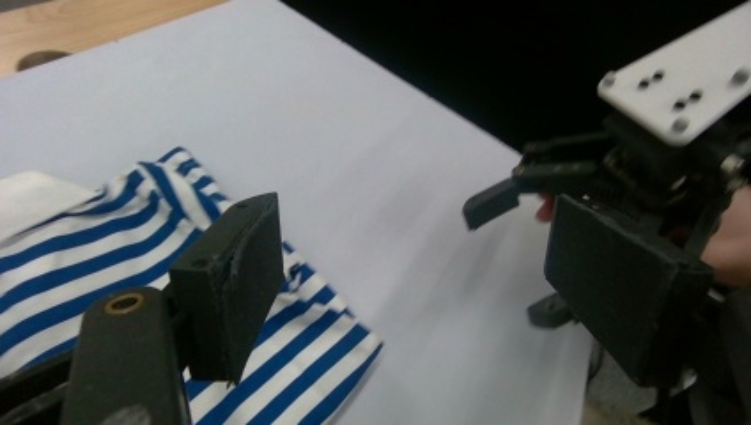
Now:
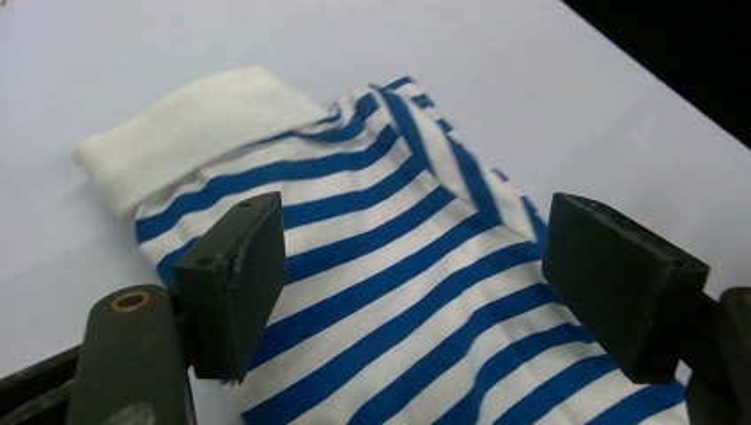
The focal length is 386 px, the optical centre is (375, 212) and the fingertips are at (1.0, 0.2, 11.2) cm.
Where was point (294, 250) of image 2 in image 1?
[67, 298]
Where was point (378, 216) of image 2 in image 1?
[151, 259]
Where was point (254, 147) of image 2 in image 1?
[28, 232]
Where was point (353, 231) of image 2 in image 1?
[126, 274]
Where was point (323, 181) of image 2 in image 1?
[96, 244]
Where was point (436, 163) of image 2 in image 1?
[190, 212]
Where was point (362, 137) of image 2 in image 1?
[133, 203]
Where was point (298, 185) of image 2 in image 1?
[72, 251]
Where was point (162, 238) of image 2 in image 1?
out of view
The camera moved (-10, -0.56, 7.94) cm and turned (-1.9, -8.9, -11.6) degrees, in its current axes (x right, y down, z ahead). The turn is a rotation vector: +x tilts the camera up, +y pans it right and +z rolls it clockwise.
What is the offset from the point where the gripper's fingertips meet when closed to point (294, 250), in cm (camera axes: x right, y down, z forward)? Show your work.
In image 1: (67, 298)
Lens distortion: small
Corrected for the turn = (67, 298) rotated by (1.9, 8.9, 11.6) degrees = (147, 226)
Parallax in x = 147 - 294 = -147 px
Pixels from centre = 147 - 375 = -228 px
Depth = (focal length * move right - pixels from centre * move ahead) / parallax = (386 * (-10) - (-228) * 7.94) / (-147) = (-3860 - (-1810.32)) / (-147) = -2049.68 / (-147) = 13.9 cm
Right of the camera = (x - centre x) * depth / focal length = (294 - 375) * 13.9 / 386 = -2.9 cm
Down from the camera = (y - centre y) * depth / focal length = (250 - 212) * 13.9 / 386 = 1.4 cm
Offset = (right, down, depth) - fingertips = (-2.9, 1.4, 13.9) - (1.0, 0.2, 11.2) = (-3.9, 1.2, 2.7) cm
Between the fingers? no
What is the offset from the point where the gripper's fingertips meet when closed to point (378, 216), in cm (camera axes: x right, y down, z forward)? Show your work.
In image 1: (151, 259)
Lens distortion: small
Corrected for the turn = (151, 259) rotated by (1.9, 8.9, 11.6) degrees = (222, 206)
Parallax in x = 222 - 378 = -156 px
Pixels from centre = 222 - 375 = -153 px
Depth = (focal length * move right - pixels from centre * move ahead) / parallax = (386 * (-10) - (-153) * 7.94) / (-156) = (-3860 - (-1214.82)) / (-156) = -2645.18 / (-156) = 17.0 cm
Right of the camera = (x - centre x) * depth / focal length = (378 - 375) * 17.0 / 386 = 0.1 cm
Down from the camera = (y - centre y) * depth / focal length = (216 - 212) * 17.0 / 386 = 0.2 cm
Offset = (right, down, depth) - fingertips = (0.1, 0.2, 17.0) - (1.0, 0.2, 11.2) = (-0.9, 0.0, 5.8) cm
Between the fingers? no
